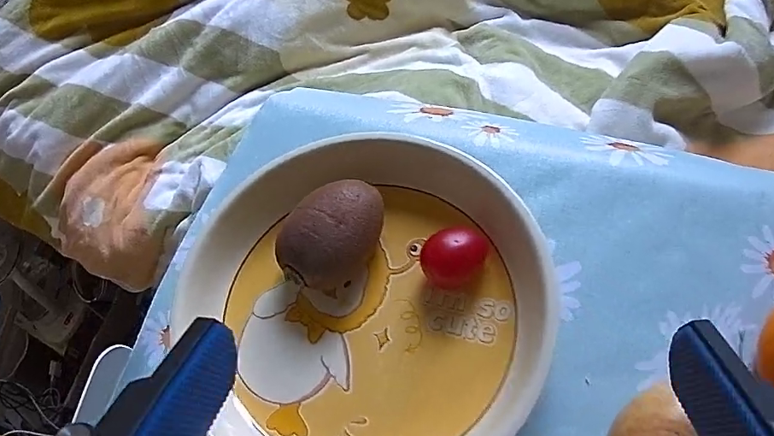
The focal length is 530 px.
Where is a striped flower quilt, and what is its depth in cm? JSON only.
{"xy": [447, 4], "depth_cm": 64.9}
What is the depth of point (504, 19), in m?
0.644
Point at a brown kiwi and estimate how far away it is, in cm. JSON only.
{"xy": [331, 229], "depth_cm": 25.8}
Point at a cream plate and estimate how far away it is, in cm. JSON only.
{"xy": [537, 278], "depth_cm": 24.3}
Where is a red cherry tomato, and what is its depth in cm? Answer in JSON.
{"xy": [453, 256], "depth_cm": 25.6}
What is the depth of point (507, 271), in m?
0.270
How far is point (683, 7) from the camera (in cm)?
57.7
